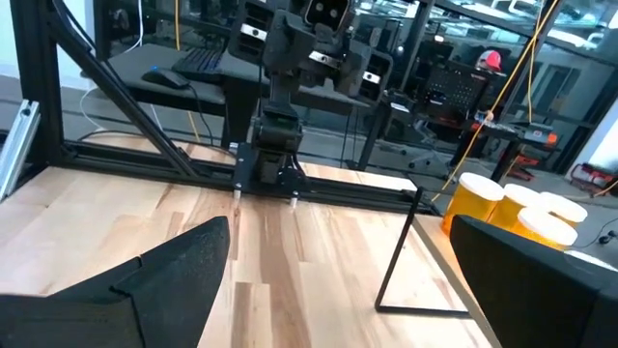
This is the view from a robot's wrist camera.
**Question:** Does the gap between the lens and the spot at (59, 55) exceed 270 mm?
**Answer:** Yes.

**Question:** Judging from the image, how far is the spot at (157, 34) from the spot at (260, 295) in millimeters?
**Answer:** 3496 mm.

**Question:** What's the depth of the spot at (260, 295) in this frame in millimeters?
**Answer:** 384 mm.

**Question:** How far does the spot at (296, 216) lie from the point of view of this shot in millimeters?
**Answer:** 561 mm.

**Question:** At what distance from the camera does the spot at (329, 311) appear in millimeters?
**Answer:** 389 mm.

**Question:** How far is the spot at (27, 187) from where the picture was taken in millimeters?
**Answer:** 444 mm.

